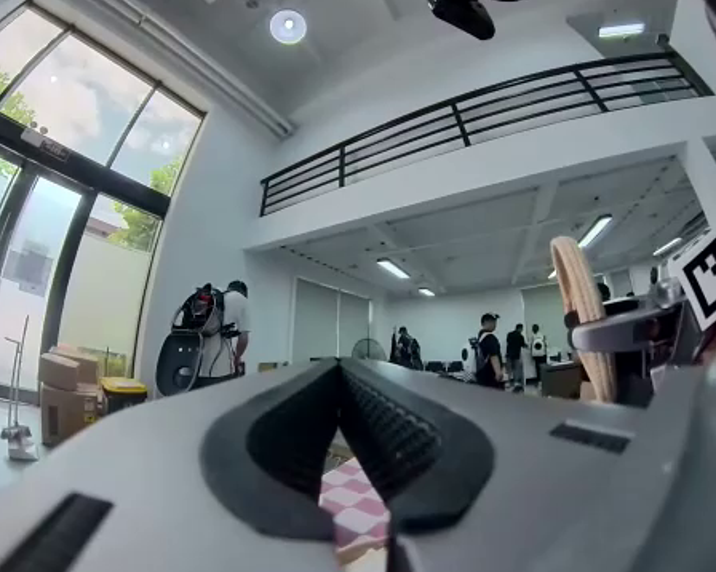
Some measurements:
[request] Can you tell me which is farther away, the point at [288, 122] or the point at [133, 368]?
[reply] The point at [288, 122]
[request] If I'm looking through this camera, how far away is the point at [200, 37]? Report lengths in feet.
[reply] Approximately 6.9 ft
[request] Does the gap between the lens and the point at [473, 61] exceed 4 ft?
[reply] Yep
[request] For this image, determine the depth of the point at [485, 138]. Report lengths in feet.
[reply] Approximately 6.9 ft
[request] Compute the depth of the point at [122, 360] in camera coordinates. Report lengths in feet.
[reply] Approximately 6.7 ft
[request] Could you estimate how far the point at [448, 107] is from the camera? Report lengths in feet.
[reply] Approximately 7.4 ft
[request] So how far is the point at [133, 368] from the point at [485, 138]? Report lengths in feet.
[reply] Approximately 15.4 ft
